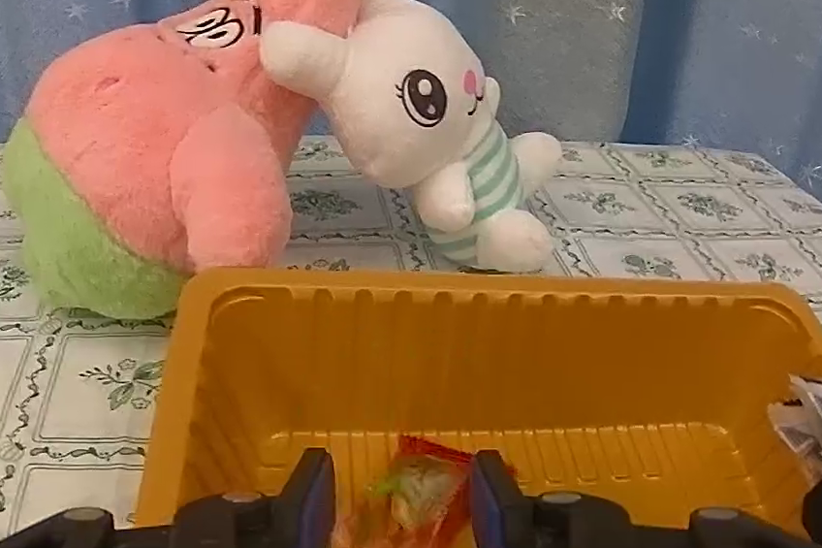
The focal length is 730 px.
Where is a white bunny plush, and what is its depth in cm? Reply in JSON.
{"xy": [435, 123], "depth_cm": 35.2}
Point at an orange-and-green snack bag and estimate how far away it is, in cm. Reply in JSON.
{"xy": [401, 538], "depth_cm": 21.9}
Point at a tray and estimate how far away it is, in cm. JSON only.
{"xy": [475, 337], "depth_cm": 28.6}
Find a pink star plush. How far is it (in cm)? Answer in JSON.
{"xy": [173, 131], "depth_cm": 29.8}
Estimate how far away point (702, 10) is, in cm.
61.5
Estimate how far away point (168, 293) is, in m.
0.32
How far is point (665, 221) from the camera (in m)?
0.50
